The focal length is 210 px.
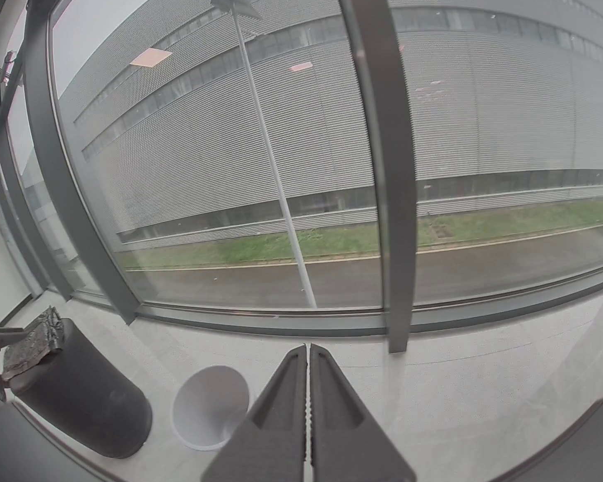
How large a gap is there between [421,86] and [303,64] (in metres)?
0.304

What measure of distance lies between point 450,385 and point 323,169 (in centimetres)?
75.0

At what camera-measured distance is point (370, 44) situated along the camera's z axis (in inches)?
11.10

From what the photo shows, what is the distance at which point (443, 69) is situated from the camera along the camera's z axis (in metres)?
0.378

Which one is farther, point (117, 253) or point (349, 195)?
point (117, 253)

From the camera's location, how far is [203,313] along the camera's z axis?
964mm

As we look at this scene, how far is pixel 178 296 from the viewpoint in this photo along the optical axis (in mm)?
999

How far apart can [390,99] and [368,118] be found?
0.547 feet

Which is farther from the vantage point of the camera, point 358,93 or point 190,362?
point 190,362

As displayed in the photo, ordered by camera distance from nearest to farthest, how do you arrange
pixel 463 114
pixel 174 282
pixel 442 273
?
pixel 463 114
pixel 442 273
pixel 174 282

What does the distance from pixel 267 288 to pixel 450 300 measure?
713mm

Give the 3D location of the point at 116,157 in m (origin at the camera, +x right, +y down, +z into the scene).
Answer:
(-0.759, -0.335, 0.674)

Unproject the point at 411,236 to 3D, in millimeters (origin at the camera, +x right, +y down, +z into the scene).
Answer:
(241, -9, 437)

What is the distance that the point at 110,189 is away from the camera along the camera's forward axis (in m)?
0.760

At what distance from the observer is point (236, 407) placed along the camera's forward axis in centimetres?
55.6

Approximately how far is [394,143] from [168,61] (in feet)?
2.337

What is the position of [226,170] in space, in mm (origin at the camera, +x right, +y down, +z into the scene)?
(-232, -218, 622)

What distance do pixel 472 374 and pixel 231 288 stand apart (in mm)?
934

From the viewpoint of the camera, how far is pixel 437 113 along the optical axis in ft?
1.439

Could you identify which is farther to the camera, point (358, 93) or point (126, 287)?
point (126, 287)

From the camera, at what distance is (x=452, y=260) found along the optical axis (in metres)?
0.628

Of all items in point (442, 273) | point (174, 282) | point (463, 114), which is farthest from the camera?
point (174, 282)

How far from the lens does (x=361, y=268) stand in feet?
2.303
